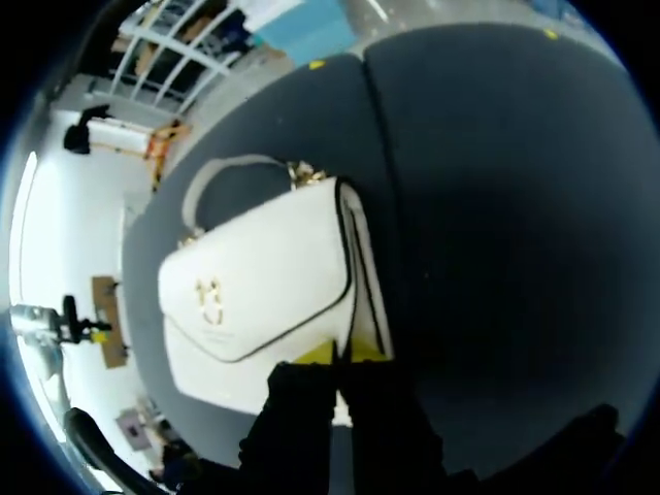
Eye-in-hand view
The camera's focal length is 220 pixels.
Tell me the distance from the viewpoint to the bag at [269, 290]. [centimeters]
About 12.3 centimeters from the camera.
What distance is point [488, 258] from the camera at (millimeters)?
Roughly 100 millimeters from the viewpoint.
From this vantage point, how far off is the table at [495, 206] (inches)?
Approximately 3.9 inches.
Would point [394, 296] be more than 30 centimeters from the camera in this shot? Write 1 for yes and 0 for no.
0
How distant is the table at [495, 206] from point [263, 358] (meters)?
Around 0.170 meters.
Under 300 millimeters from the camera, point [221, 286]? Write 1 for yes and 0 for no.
1
